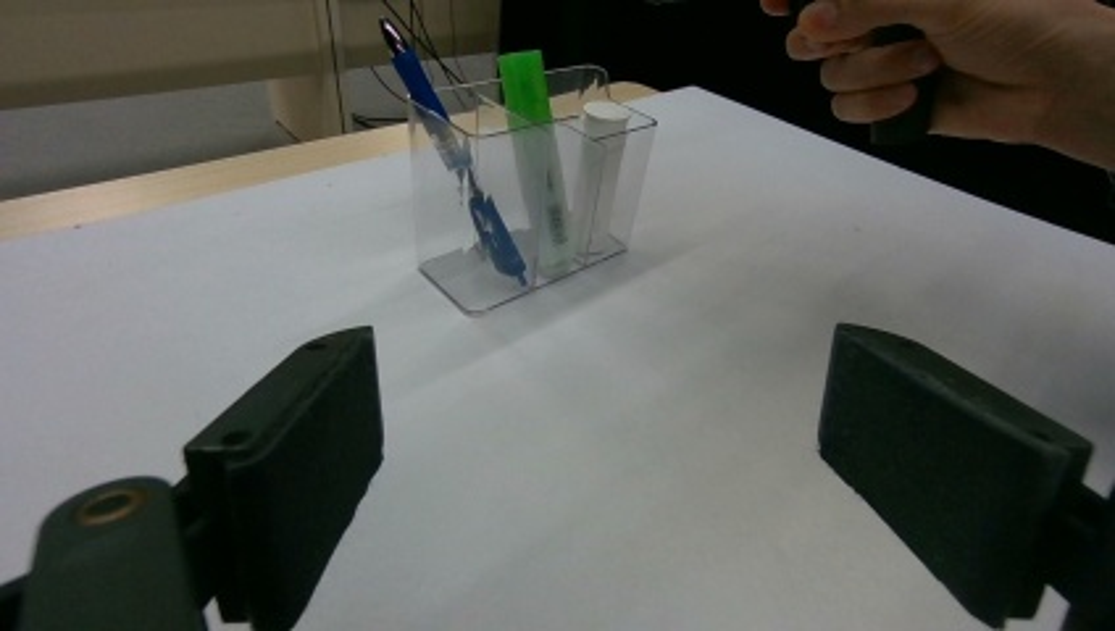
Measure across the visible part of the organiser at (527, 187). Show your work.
True span ≈ 13.2 cm
Edge pixels: (414, 208), (643, 171)
Span in pixels = sqrt((643 - 414)^2 + (208 - 171)^2) = 232 px
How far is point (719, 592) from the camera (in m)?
0.204
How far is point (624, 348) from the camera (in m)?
0.301
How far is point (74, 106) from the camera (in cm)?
199.9
